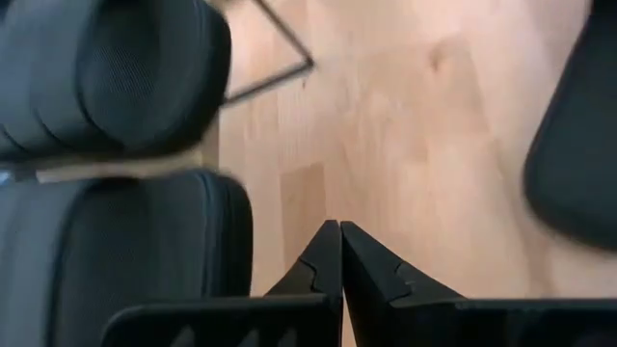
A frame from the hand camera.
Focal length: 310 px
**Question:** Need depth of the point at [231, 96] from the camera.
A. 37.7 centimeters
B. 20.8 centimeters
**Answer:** A. 37.7 centimeters

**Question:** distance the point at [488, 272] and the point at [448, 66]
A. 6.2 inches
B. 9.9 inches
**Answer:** A. 6.2 inches

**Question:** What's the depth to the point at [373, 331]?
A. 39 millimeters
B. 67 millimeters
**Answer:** B. 67 millimeters

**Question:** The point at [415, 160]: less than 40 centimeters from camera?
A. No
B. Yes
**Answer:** B. Yes

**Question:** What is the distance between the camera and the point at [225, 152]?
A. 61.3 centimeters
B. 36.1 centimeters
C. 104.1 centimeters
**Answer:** B. 36.1 centimeters

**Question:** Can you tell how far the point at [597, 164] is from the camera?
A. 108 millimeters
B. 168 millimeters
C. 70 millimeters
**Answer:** B. 168 millimeters

